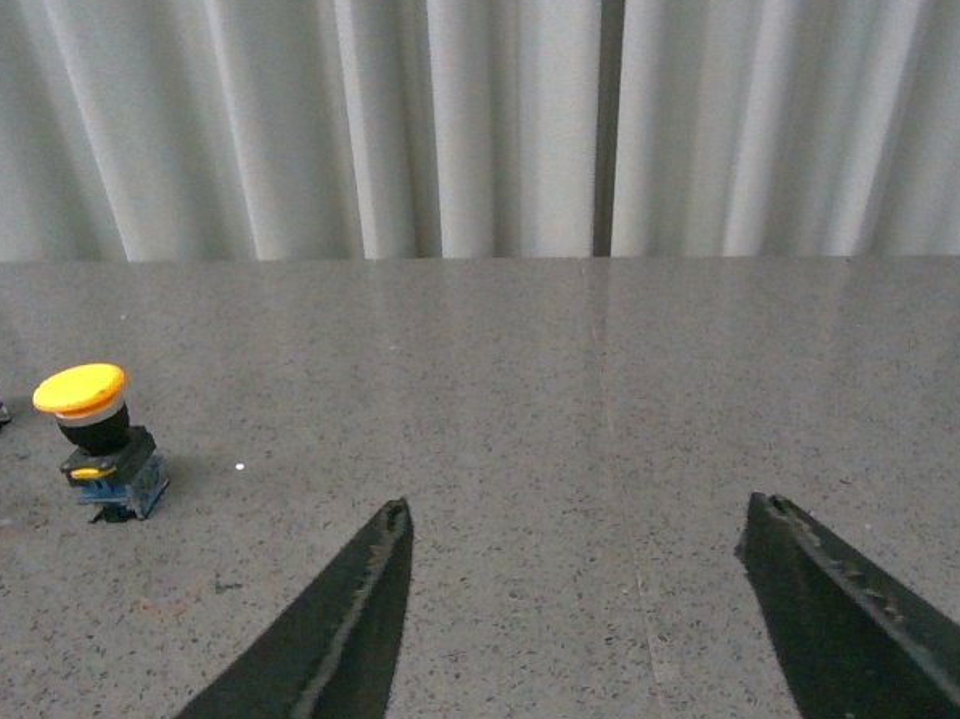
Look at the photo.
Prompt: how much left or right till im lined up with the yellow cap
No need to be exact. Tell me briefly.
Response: For the yellow cap: 0.20 m to the left.

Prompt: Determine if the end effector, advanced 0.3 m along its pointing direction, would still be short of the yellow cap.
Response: Nope.

